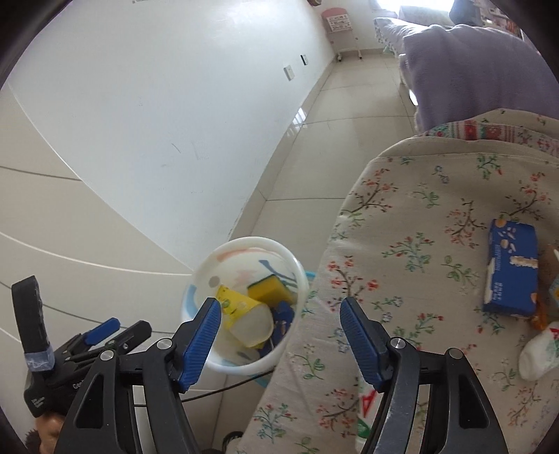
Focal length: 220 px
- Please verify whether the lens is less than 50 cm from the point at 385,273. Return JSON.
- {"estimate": true}
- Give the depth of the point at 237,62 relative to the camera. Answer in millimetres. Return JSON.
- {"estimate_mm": 585}
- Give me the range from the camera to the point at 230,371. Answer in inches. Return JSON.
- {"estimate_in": 8.3}
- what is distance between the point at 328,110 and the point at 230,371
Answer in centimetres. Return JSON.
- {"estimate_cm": 131.6}
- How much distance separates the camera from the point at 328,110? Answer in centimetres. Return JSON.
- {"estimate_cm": 107.0}
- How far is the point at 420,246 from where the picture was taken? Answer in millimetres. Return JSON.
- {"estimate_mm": 186}
